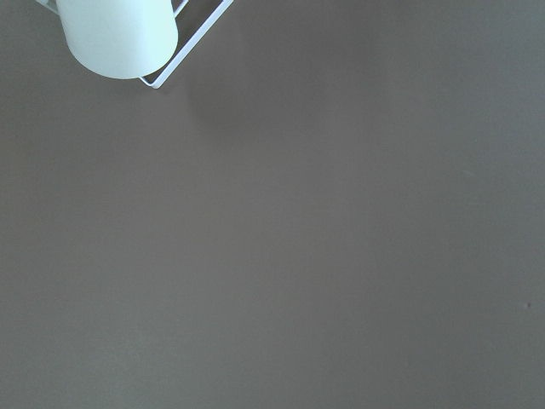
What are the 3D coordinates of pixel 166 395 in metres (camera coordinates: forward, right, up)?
(0.343, -0.092, -0.164)

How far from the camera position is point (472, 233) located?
1.124ft

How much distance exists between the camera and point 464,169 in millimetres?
338

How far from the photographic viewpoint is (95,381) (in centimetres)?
34.2

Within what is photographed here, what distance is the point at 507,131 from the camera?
13.15 inches

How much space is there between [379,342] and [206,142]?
0.229 meters

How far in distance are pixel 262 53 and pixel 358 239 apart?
0.176 meters

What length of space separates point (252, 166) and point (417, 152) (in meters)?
0.141

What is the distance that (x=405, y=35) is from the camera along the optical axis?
327 mm

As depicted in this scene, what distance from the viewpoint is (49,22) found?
32.3cm

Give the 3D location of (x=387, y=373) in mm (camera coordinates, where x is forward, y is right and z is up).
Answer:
(349, 100, -147)

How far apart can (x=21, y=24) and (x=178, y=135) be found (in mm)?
156

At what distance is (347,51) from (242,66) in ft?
0.290

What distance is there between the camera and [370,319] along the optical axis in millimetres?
347

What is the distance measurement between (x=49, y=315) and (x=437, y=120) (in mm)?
371

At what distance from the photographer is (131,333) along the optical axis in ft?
1.121

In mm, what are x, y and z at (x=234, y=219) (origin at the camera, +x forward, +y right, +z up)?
(337, -33, -11)

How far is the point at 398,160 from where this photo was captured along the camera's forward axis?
338mm
